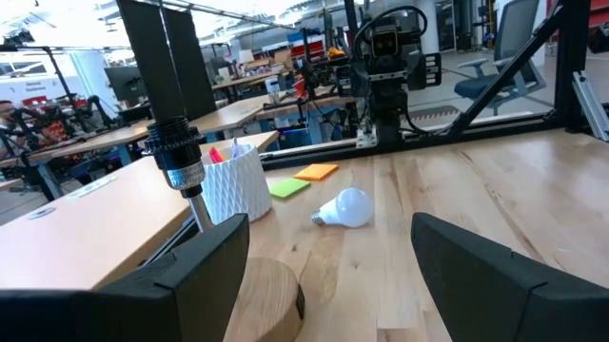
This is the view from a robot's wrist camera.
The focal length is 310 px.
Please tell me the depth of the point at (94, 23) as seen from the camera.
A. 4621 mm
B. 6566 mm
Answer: A
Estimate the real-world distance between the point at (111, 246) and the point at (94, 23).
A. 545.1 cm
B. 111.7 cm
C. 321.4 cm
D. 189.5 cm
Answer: A
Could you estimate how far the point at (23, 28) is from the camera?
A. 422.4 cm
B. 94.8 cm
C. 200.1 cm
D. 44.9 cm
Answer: A
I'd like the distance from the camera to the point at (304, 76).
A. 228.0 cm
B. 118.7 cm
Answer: A
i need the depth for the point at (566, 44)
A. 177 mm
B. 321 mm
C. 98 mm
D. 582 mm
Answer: D
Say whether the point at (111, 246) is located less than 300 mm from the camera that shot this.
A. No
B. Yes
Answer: A
